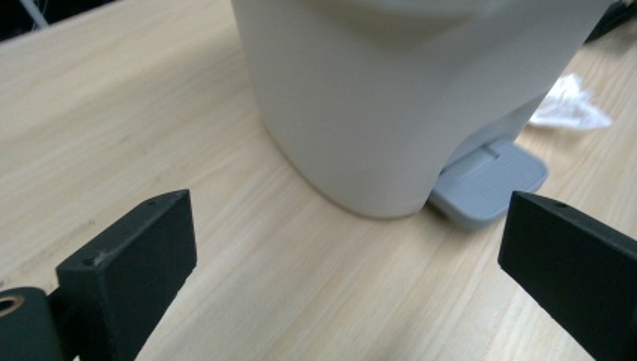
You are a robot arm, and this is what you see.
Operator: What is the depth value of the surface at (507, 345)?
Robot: Around 0.163 meters
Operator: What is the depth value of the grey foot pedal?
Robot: Around 0.189 meters
